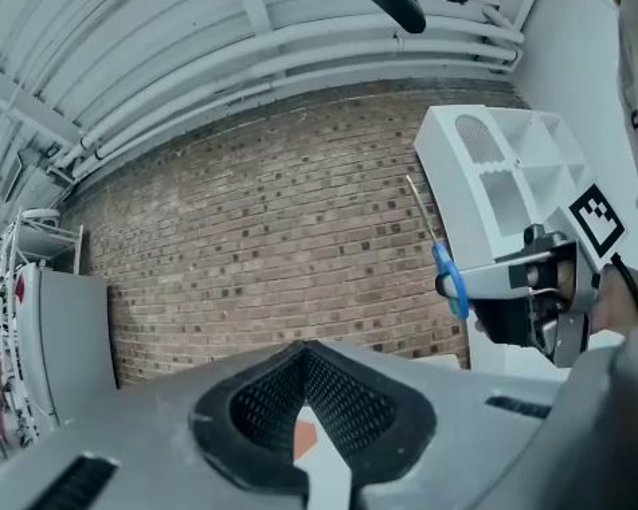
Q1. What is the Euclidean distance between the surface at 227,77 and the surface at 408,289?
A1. ~61.9 inches

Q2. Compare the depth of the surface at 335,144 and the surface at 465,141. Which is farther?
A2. The surface at 335,144

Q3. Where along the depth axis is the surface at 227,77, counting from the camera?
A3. ~35.5 inches

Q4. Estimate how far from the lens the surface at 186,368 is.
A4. ~36.7 inches

